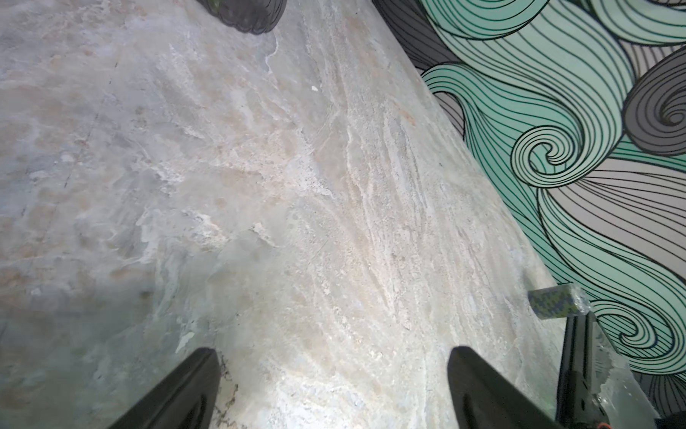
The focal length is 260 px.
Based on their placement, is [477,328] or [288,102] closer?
[288,102]

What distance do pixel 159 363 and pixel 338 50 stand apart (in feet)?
1.322

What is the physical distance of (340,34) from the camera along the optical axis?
408 mm

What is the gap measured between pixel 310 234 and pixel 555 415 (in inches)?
14.19

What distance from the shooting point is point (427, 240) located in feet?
1.030

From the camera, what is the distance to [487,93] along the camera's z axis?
0.521 m

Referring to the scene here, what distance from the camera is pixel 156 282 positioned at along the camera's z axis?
0.146 metres

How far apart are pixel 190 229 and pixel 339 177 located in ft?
0.494

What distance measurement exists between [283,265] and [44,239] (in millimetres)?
131

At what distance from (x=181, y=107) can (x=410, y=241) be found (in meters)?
0.252

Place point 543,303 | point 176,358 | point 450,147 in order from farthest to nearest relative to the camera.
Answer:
point 450,147 > point 543,303 > point 176,358

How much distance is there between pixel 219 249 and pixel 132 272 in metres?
0.049

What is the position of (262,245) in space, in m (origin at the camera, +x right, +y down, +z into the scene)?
(-0.062, 0.022, 0.193)

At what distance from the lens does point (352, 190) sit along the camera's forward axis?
0.276 meters

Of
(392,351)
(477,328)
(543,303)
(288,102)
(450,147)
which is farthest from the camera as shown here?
(450,147)

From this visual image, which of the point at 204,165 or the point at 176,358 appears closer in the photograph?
the point at 176,358

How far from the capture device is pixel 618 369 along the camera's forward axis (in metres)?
0.444

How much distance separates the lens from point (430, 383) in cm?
23.0

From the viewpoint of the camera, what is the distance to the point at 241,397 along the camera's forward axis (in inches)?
5.83

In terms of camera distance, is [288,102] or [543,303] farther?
[543,303]

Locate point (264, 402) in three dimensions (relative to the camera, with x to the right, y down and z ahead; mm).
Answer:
(-48, 107, 154)

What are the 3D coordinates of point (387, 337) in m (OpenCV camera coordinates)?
(0.038, 0.100, 0.225)

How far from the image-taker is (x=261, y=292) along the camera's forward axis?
0.585 ft
